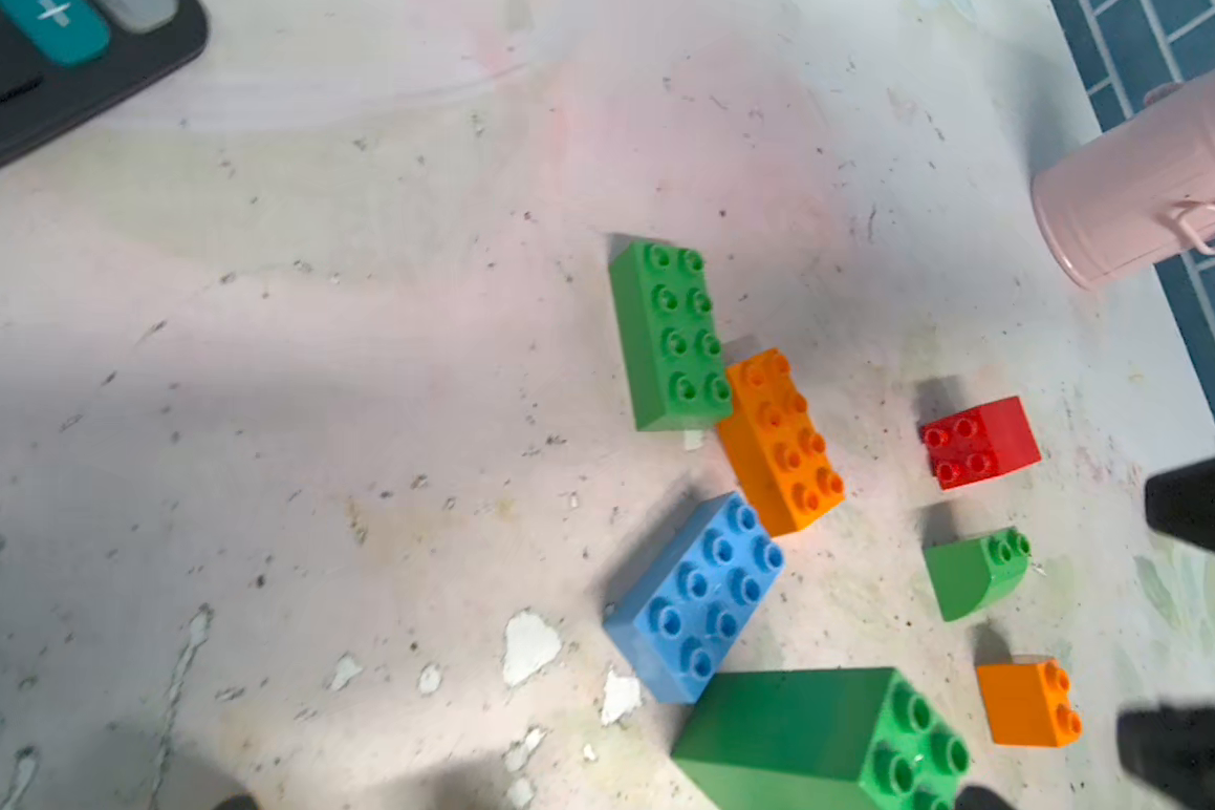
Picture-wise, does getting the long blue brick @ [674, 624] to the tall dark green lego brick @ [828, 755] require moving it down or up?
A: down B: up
A
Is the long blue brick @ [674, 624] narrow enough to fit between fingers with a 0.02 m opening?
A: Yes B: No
B
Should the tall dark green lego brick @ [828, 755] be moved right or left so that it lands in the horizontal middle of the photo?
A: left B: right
A
